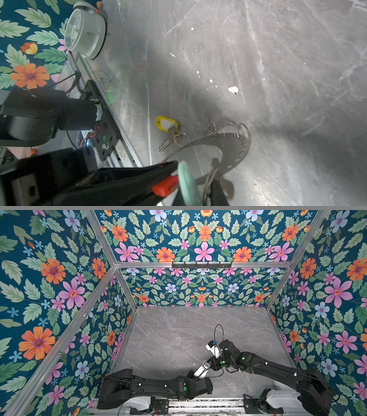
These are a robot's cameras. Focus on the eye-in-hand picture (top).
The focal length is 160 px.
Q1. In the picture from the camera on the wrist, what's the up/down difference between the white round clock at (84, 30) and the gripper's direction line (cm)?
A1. In the wrist view, the vertical jog that puts the tool tip in line with the white round clock at (84, 30) is 4.1 cm up.

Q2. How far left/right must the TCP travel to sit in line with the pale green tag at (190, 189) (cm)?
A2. Lining my fingers up with the pale green tag at (190, 189) takes a sideways move of 0.3 cm left.

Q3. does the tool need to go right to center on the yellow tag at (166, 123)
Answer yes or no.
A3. no

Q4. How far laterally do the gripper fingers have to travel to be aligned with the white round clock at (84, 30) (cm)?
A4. The arm's lateral step to align the jaws with the white round clock at (84, 30) is 27.0 cm left.

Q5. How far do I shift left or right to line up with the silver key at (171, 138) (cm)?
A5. Centering the tool tip on the silver key at (171, 138) calls for a sideways translation of 4.0 cm left.

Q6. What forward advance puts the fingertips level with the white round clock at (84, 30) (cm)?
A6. The remaining forward travel before the fingers are even with the white round clock at (84, 30) is 35.4 cm.

